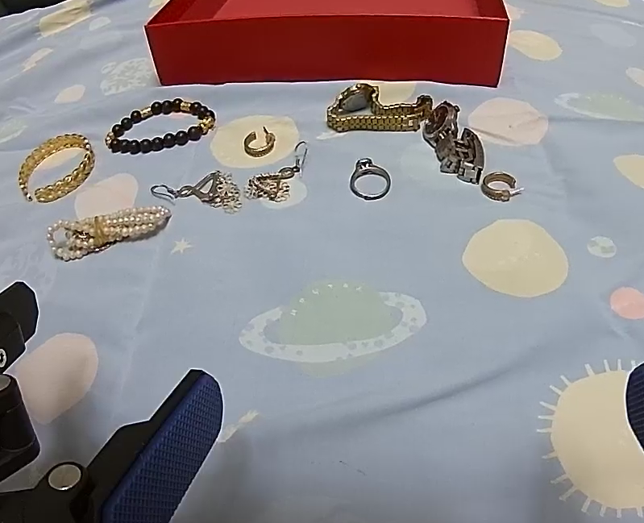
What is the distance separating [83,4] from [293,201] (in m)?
0.424

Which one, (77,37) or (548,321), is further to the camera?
(77,37)

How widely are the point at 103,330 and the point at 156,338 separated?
0.096ft

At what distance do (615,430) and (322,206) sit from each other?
16.5 cm

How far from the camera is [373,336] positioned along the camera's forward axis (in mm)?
195

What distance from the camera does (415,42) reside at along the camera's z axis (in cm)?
27.7

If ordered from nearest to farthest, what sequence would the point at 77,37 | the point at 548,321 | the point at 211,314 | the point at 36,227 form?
1. the point at 548,321
2. the point at 211,314
3. the point at 36,227
4. the point at 77,37

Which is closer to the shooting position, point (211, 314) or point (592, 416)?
point (592, 416)

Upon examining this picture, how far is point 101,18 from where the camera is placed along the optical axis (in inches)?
17.40

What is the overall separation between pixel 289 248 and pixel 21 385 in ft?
0.478

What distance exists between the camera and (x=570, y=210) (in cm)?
22.1

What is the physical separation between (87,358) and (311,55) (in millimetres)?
218

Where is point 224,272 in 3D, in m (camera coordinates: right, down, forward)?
(-0.045, 0.005, 0.223)

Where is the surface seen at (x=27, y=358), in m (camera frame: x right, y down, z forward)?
(-0.142, 0.047, 0.203)

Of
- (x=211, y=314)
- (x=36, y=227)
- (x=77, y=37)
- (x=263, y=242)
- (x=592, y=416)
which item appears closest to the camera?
(x=592, y=416)

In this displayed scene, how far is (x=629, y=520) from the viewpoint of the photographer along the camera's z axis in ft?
0.431

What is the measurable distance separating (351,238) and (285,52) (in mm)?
144

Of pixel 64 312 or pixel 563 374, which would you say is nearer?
pixel 563 374

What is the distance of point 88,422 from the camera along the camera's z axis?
0.181m

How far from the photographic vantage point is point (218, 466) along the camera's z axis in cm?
16.8

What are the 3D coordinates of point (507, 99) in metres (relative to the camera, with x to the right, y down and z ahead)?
(0.114, -0.102, 0.283)

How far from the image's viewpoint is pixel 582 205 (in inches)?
8.77

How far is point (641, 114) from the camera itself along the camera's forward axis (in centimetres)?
26.6
